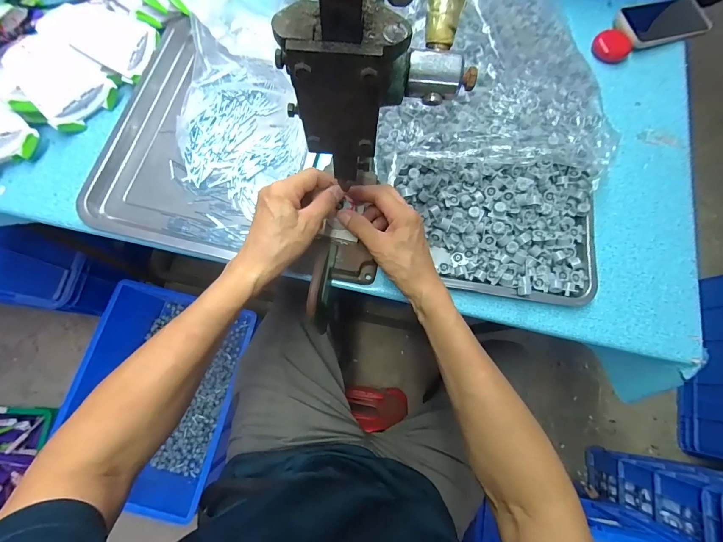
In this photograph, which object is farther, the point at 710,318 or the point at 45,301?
the point at 710,318

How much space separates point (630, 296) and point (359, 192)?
1.255ft

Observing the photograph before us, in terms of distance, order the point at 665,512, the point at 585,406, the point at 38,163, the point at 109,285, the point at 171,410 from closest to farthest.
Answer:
the point at 171,410
the point at 38,163
the point at 665,512
the point at 109,285
the point at 585,406

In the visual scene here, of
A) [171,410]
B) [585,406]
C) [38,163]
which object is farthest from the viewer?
[585,406]

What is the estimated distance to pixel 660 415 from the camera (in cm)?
107.0

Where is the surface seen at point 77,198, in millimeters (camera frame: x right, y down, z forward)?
(-378, -97, 453)

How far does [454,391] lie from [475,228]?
0.21m

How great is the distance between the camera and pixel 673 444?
41.98 inches

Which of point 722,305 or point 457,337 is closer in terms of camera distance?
point 457,337

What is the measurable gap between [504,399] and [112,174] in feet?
1.87

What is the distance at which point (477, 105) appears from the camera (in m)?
0.48

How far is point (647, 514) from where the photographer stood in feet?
2.79

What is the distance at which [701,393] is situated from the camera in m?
1.06

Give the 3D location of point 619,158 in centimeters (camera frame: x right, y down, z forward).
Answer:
(38.7, -16.9, 51.1)

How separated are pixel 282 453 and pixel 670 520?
96.6cm

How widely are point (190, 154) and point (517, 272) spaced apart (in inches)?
18.76

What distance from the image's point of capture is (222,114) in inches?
20.05

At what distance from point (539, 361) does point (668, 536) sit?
49.3cm

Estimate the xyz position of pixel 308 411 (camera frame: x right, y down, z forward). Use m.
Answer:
(-0.083, 0.220, 0.532)

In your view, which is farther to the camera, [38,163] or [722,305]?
[722,305]

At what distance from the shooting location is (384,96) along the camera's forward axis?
0.24m

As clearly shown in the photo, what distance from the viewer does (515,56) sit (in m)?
0.52

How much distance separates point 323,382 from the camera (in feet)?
1.93
